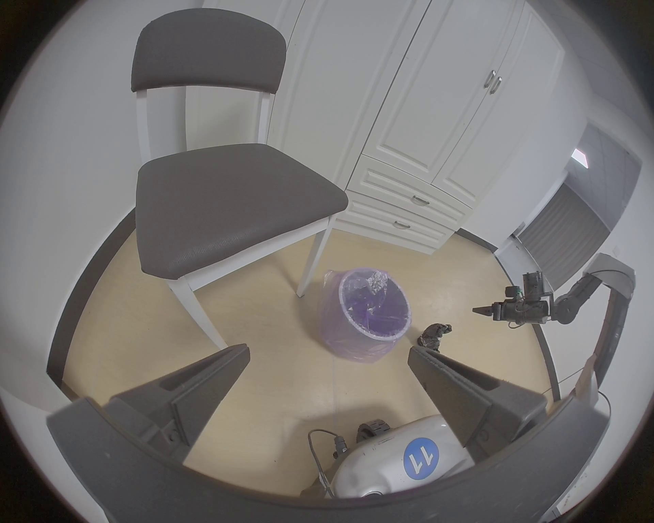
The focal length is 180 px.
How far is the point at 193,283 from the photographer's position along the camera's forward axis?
23.0cm

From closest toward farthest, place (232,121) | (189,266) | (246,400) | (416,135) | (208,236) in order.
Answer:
(189,266)
(208,236)
(246,400)
(232,121)
(416,135)

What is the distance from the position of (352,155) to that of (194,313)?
30.89 inches

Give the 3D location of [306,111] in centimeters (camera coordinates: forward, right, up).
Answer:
(55.0, -7.4, 58.3)

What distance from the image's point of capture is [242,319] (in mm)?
550

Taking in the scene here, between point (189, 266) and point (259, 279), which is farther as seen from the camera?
point (259, 279)

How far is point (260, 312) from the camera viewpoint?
0.587 metres

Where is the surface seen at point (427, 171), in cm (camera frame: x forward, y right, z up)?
(72.2, 49.0, 44.3)

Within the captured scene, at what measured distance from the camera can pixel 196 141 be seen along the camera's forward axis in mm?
577

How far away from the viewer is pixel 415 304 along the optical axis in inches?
32.96

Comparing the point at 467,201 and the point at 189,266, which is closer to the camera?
the point at 189,266

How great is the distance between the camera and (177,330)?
0.445 metres

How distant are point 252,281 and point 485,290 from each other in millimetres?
1765

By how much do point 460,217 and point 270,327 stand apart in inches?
46.61

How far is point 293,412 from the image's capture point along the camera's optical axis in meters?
0.419

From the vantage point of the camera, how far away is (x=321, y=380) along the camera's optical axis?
19.86 inches

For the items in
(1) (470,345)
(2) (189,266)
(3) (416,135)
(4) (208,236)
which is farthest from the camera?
(1) (470,345)

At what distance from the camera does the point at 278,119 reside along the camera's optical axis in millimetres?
568

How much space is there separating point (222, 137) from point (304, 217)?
2.240 feet

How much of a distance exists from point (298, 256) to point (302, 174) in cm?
46.9

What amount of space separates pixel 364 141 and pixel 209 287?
2.765 ft

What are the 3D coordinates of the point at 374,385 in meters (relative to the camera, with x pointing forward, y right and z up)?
(0.534, 0.169, -0.432)

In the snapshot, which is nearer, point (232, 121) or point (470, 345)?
point (232, 121)
